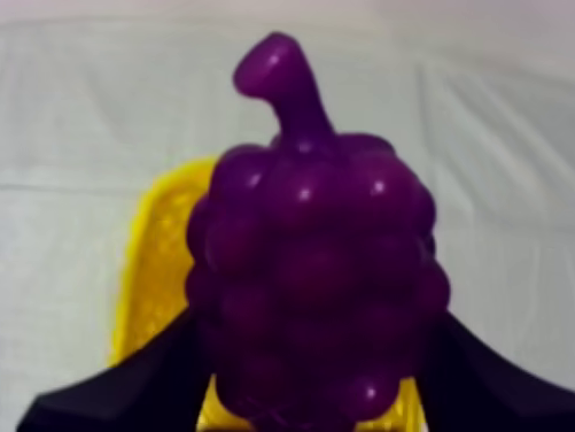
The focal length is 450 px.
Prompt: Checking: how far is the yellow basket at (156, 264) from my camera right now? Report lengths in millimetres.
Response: 248

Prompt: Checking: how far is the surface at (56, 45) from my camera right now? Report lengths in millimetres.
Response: 401

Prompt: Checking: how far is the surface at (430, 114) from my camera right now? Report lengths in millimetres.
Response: 419

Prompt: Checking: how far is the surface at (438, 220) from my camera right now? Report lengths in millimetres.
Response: 386

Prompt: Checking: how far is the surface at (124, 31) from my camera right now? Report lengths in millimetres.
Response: 412

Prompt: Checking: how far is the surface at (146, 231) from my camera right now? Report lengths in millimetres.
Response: 246

